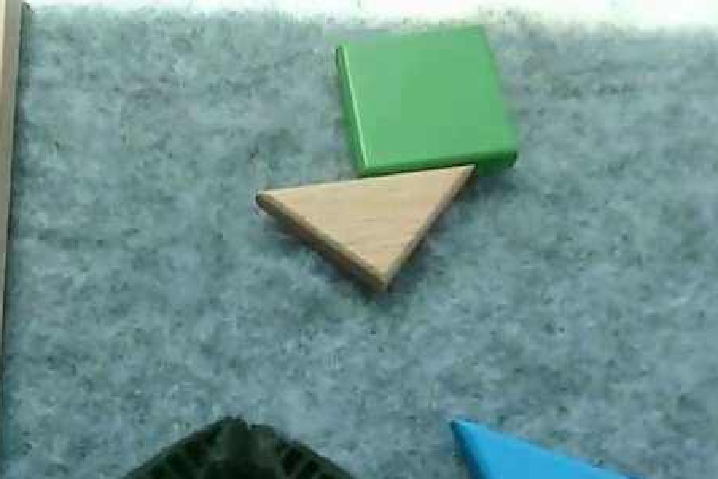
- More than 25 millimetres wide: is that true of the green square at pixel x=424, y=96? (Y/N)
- Y
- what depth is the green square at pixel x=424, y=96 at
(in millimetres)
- 162 millimetres
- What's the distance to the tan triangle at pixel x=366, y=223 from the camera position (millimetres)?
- 154 millimetres
